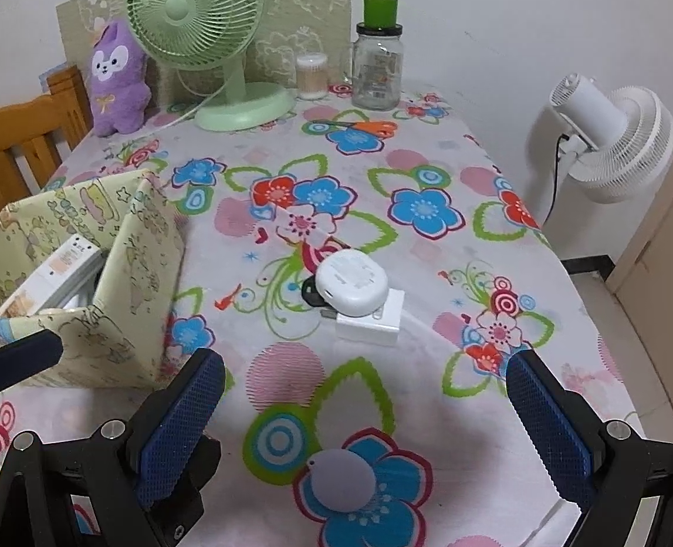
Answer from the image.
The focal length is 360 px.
larger camera distance the yellow patterned box seen at (133,273) or the green lid seen at (380,12)	the green lid
the white fan seen at (614,138) distance from lens	0.51 m
distance to the cotton swab jar seen at (312,77) minus distance to the pale lilac disc seen at (344,482)	0.35 m
true distance the green lid seen at (380,12) to the yellow patterned box seen at (133,273)	0.47 m
the green desk fan seen at (203,27) depth	0.35 m
distance between the cotton swab jar seen at (312,77) and the white charger block seen at (371,320)	0.47 m
